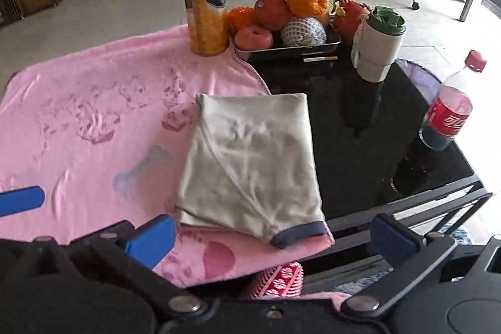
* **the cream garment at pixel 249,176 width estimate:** 19.1 centimeters.
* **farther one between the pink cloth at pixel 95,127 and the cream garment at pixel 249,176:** The pink cloth.
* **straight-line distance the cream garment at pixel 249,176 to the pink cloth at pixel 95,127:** 32.6 centimeters.
